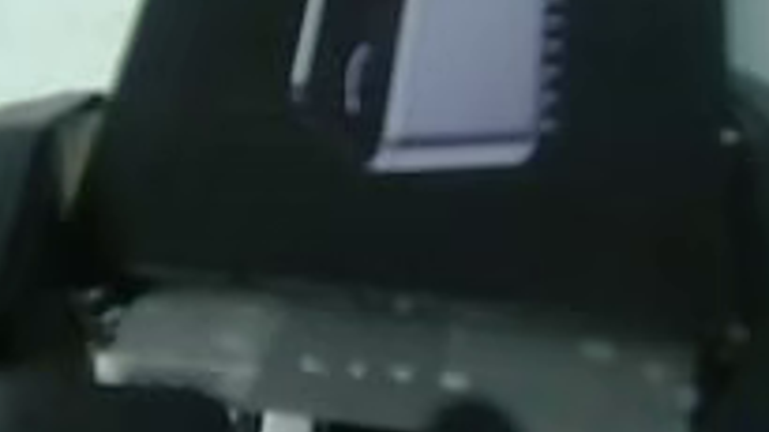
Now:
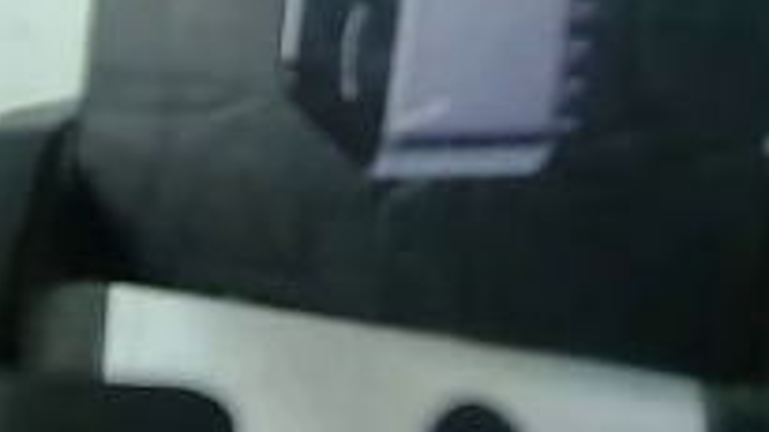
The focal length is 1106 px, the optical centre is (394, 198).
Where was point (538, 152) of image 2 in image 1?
moved
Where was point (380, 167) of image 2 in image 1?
moved
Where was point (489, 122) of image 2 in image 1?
moved
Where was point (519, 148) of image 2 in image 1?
moved
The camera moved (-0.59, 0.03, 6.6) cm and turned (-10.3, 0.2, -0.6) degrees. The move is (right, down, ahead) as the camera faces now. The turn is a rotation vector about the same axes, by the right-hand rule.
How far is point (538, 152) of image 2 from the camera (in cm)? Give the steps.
Same point in image 1: it moved, so can't triangulate
Depth ≈ 9.0 cm
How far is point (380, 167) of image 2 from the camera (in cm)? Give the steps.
Same point in image 1: it moved, so can't triangulate
Depth ≈ 9.2 cm
